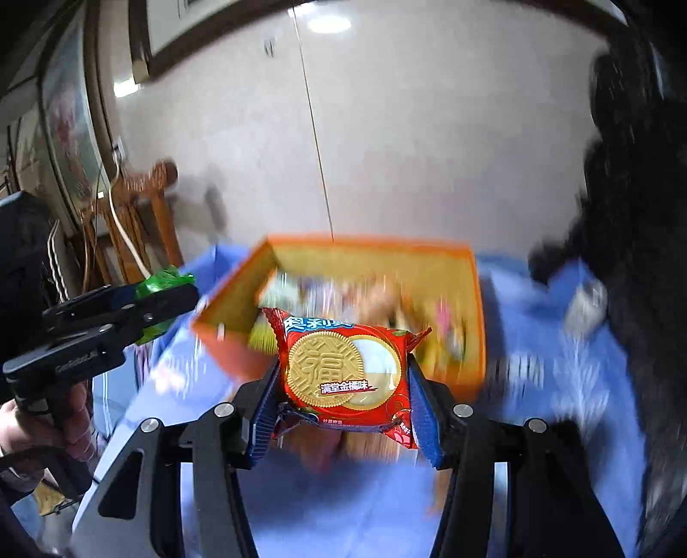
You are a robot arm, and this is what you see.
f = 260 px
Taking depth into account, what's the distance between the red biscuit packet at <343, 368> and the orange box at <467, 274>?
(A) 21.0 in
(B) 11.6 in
B
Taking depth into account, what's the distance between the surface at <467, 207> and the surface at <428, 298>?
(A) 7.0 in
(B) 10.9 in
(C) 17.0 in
A
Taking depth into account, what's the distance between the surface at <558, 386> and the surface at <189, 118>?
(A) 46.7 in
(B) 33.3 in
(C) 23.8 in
B
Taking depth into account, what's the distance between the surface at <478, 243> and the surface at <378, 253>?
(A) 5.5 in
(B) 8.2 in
B
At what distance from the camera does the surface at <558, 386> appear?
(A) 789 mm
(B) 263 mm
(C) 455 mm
B
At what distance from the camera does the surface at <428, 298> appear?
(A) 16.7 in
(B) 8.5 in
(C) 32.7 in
A
